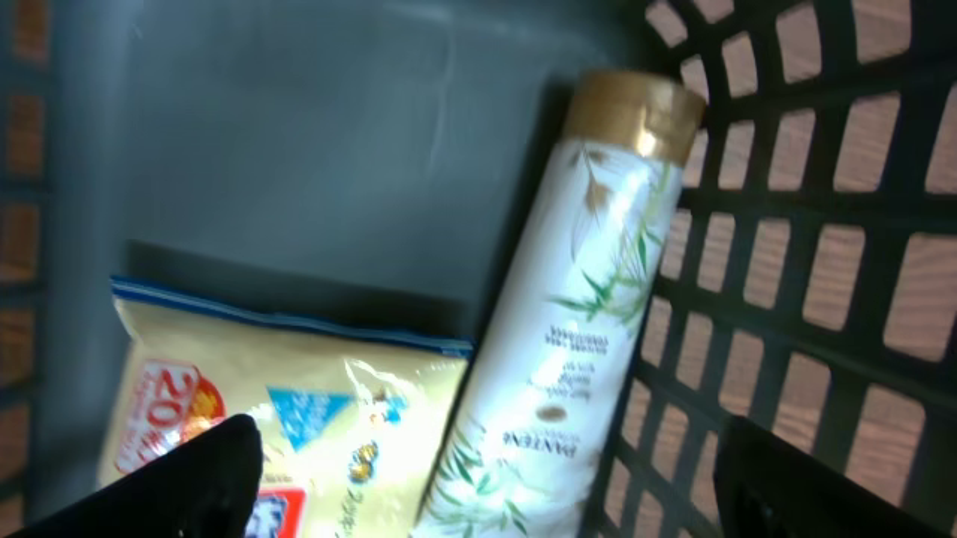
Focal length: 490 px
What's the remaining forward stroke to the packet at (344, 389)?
Around 8 centimetres forward.
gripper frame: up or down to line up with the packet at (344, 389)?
You'd move down.
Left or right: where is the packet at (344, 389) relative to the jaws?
Left.
